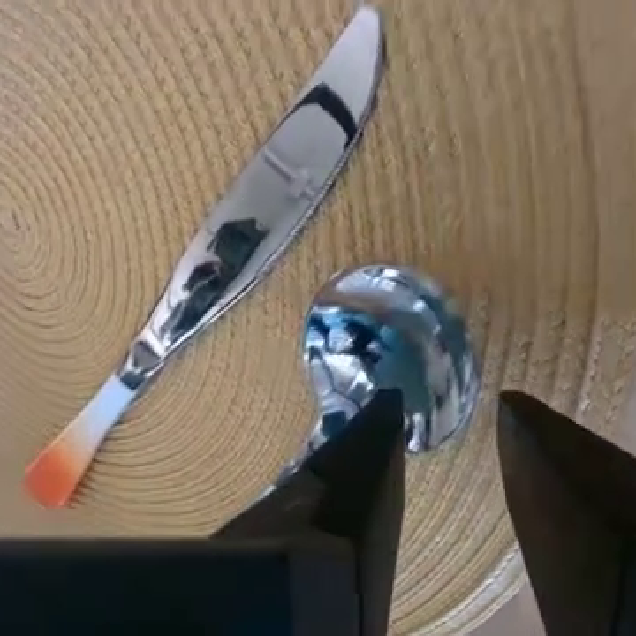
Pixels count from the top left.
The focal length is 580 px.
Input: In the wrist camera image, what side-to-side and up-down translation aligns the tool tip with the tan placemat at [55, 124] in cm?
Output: left by 10.6 cm, up by 5.1 cm
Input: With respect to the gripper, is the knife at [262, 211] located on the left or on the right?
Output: left
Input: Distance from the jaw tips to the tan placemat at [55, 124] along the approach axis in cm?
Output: 6.9 cm
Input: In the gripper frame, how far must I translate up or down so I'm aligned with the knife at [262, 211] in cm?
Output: up by 3.2 cm
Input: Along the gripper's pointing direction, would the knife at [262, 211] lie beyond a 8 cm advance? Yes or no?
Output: no
